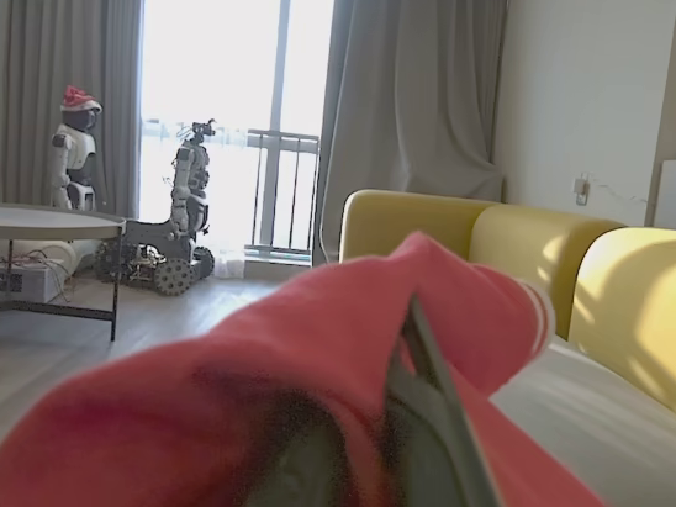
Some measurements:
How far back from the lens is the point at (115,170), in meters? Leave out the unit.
3.697
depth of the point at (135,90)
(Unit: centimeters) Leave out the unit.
367.0
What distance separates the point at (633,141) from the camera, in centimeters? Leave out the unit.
210.4
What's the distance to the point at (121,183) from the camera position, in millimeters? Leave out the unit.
3707
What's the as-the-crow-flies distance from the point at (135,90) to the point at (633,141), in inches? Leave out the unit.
110.4
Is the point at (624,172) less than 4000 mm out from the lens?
Yes.
